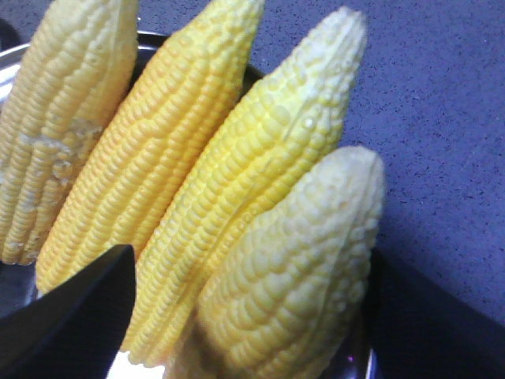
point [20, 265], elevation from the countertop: 0.059 m
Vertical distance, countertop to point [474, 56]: 0.000 m
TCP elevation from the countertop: 0.157 m
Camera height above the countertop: 0.279 m
